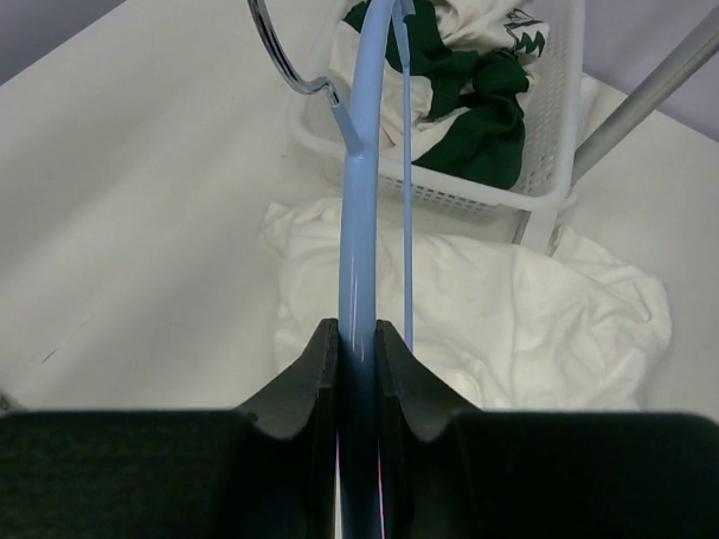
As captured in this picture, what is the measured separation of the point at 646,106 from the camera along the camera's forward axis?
1.229 ft

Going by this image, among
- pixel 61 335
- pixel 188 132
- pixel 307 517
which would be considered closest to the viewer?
pixel 307 517

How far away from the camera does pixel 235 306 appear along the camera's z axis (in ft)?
1.46

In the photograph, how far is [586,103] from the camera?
57.9 cm

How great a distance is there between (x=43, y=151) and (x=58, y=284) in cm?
16.2

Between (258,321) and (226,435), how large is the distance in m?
0.41

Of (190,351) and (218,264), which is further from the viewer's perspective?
(218,264)

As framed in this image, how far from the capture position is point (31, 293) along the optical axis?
1.411 ft

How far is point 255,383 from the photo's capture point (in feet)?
1.36

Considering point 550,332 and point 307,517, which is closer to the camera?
point 307,517

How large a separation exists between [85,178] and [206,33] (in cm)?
24.7

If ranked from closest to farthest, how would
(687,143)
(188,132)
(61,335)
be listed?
(61,335), (188,132), (687,143)

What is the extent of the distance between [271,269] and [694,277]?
0.46 meters

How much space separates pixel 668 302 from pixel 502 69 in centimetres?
28.6

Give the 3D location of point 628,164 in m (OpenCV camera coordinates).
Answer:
(0.332, -0.130, 0.565)

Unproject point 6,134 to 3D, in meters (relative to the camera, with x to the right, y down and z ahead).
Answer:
(-0.380, -0.145, 0.498)

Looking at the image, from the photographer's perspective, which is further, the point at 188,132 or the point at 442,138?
the point at 188,132

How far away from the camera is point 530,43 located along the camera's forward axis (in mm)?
451

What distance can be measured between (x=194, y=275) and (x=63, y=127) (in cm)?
23.9

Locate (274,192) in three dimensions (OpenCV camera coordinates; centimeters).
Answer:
(-9.2, -8.3, 50.1)

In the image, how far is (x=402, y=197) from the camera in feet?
1.63

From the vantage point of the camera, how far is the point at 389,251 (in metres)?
0.45

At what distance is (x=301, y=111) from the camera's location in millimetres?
425
